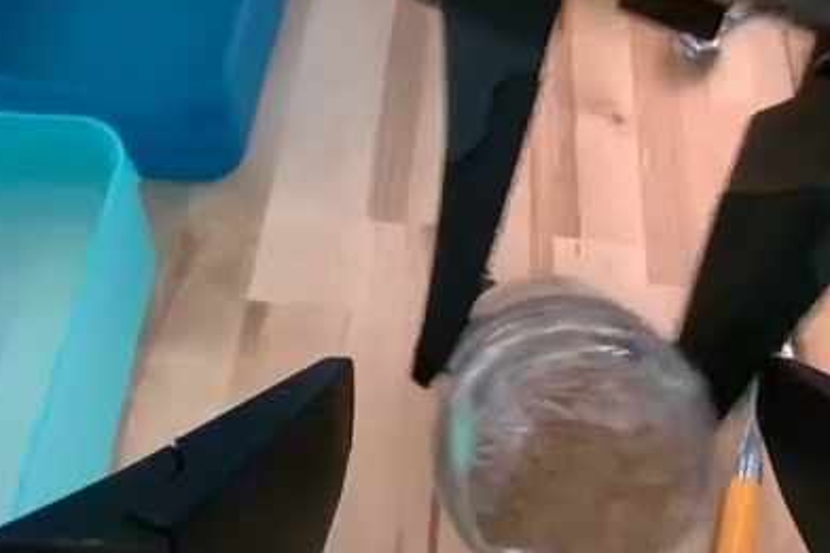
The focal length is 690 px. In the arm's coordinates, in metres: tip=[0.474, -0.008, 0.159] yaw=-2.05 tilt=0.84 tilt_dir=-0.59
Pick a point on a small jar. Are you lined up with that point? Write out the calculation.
Small jar: pixel (574, 420)
Going straight down, the gripper lands at: (562, 384)
Error right in the image ≈ -0.004 m
Error up in the image ≈ -0.012 m
Image right, in the arm's axes = (cos(yaw), sin(yaw)) = (cos(-2.05), sin(-2.05)) = (-0.461, -0.887)
Image up, in the arm's axes = (-sin(yaw), cos(yaw)) = (0.887, -0.461)
Move = error right · image right + error up · image up = -0.004 · (-0.461, -0.887) + (-0.012) · (0.887, -0.461) = (-0.009, 0.009) m
New position = tip + move = (0.474, -0.008) + (-0.009, 0.009) = (0.465, 0.001) m
Length of the move = √((-0.009)² + 0.009²) = 0.013 m
Lined up (within 0.02 m)? 0.013 < 0.02, so yes
